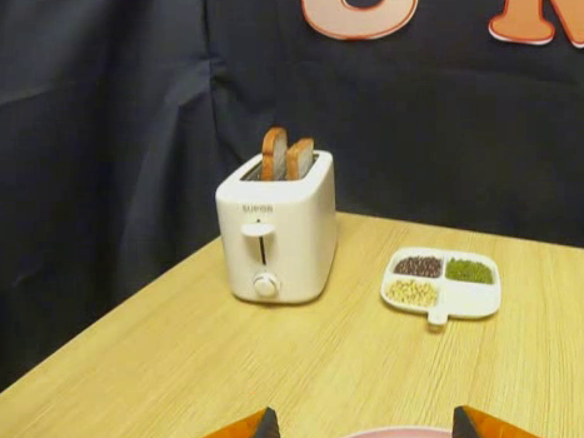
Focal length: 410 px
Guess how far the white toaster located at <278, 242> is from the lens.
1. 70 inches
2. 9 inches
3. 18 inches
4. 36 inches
3
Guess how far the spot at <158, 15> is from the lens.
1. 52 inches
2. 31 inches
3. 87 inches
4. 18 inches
2
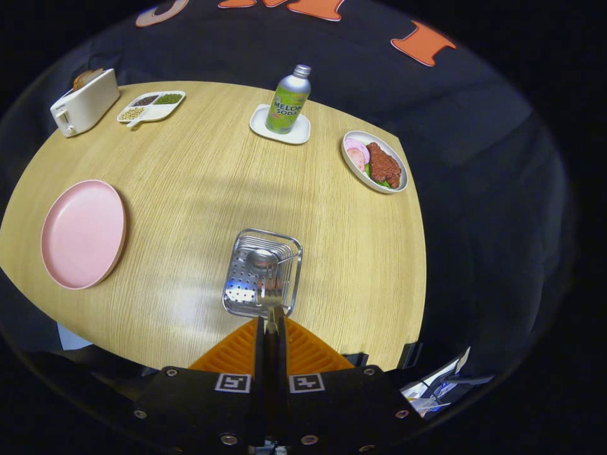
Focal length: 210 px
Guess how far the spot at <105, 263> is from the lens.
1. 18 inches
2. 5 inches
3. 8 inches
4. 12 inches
3
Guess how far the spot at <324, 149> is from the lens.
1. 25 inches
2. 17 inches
2
